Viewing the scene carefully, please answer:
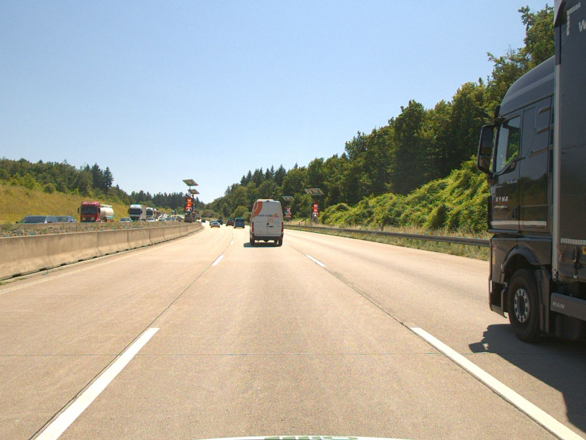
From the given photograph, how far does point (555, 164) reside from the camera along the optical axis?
22.8ft

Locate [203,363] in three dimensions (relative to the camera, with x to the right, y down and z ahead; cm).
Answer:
(-98, 148, 643)

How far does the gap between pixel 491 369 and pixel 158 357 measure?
11.8 feet

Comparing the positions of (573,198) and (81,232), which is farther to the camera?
(81,232)

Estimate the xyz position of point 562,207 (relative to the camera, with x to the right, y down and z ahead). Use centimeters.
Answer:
(310, -13, 689)

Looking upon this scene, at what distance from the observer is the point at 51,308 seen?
1026cm

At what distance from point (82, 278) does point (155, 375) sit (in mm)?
10599

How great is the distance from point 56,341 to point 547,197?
20.7ft

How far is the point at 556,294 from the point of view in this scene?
6909mm

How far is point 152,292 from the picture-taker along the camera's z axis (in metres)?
12.6

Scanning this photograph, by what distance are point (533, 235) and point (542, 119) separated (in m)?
1.41

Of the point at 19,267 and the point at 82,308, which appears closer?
the point at 82,308

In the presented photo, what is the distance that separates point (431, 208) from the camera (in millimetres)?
48139

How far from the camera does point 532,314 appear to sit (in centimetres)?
782

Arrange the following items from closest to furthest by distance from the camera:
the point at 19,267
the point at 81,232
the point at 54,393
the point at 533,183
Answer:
the point at 54,393 < the point at 533,183 < the point at 19,267 < the point at 81,232

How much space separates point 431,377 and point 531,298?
9.01 ft

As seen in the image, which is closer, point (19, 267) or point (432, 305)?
point (432, 305)

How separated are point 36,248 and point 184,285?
6.14 m

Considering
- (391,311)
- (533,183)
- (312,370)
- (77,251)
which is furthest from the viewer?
(77,251)

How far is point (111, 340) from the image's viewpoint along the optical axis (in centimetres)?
761

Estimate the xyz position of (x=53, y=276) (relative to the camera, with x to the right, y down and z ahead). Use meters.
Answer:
(-6.56, 1.48, 16.04)

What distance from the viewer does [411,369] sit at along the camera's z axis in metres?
6.20

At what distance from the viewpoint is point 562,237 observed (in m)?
6.84
